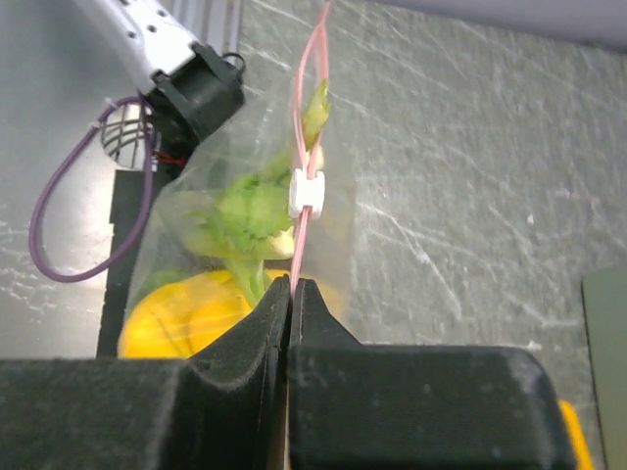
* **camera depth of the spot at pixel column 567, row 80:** 69 centimeters
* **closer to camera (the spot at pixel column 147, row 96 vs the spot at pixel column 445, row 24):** The spot at pixel column 147, row 96
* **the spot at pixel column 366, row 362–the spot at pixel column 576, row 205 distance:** 72 centimeters
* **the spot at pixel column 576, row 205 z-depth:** 64 centimeters
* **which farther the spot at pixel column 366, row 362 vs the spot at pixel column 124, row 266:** The spot at pixel column 124, row 266
